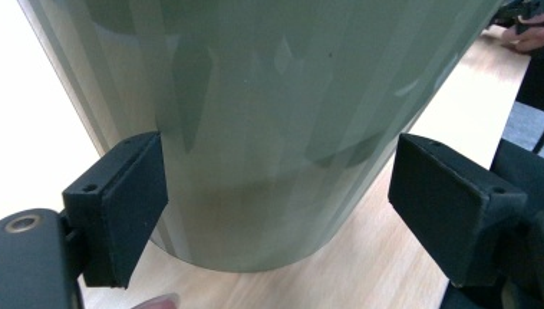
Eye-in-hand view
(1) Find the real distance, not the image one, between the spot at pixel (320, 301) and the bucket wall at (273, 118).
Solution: About 11.9 cm
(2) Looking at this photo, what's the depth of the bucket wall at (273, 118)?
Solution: About 9.7 cm
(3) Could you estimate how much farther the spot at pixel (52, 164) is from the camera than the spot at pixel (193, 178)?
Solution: About 10.5 cm
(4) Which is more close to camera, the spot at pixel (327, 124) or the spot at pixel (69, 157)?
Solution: The spot at pixel (327, 124)
